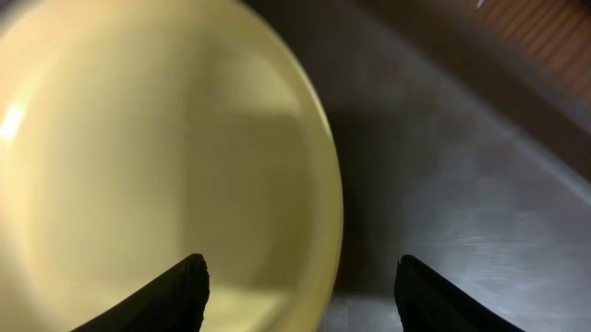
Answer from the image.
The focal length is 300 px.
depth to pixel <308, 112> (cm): 12.5
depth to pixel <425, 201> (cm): 11.9
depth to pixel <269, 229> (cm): 13.1
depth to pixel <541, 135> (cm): 10.9
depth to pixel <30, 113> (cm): 15.7
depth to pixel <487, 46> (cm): 11.2
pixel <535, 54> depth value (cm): 10.8
